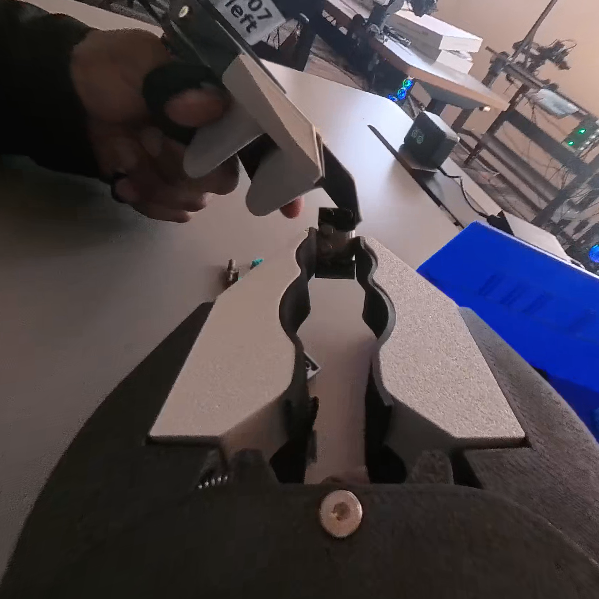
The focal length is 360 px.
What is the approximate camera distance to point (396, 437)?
73mm

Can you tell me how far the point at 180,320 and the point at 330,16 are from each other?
1545mm

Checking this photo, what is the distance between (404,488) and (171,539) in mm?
33

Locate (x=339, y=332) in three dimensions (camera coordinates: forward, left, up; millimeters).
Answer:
(263, -32, -22)

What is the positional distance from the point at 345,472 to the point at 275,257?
14.1 cm

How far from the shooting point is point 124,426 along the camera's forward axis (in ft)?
0.235

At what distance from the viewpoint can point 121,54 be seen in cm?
19.6

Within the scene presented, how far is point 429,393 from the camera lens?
0.072 meters

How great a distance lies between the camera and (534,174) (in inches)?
103.69

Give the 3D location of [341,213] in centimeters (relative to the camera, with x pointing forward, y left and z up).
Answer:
(14.4, -1.9, 3.7)

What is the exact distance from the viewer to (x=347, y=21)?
3.899 feet

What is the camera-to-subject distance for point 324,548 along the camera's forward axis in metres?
0.050

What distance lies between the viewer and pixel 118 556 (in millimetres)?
52

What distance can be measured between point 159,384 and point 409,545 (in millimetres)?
54

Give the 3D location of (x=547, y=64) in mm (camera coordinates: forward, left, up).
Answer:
(2712, -2189, 2076)

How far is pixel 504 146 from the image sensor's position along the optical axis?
9.564 ft
